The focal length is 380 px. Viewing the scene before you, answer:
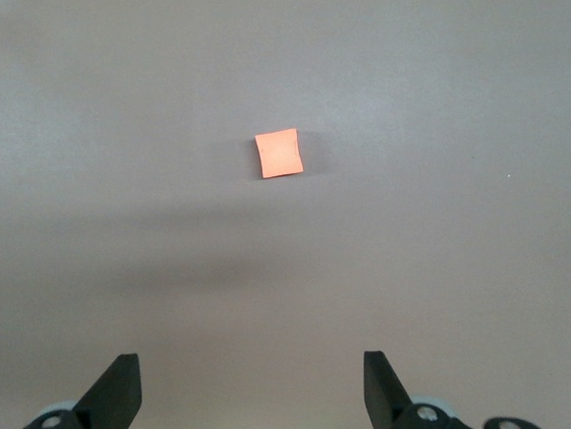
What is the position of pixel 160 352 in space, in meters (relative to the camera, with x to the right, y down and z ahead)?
(-0.220, 0.244, 0.661)

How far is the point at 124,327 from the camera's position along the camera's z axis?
25.76 inches

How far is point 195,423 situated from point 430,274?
1.632 feet

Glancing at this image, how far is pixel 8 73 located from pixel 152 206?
0.305m

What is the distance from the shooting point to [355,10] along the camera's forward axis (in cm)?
57.5

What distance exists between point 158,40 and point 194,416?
2.109ft

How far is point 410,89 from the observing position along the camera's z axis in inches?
23.35

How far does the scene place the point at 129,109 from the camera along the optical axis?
599mm

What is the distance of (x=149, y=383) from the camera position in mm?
669

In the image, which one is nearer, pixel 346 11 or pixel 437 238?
pixel 346 11

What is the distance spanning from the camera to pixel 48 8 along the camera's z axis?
1.887ft

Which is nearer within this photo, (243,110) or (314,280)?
(243,110)

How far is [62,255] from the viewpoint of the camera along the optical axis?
2.084 ft

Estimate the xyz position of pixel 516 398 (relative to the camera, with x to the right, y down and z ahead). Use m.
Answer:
(0.407, 0.324, 0.669)

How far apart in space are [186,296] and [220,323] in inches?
2.95

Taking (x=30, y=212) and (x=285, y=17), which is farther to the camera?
(x=30, y=212)

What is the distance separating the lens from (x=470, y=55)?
58.4cm

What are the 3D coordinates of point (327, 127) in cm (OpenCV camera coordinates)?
(6.7, -13.7, 60.4)

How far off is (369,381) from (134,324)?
0.605 m

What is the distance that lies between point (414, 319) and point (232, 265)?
1.060 feet

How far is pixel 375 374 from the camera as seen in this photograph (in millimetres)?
130
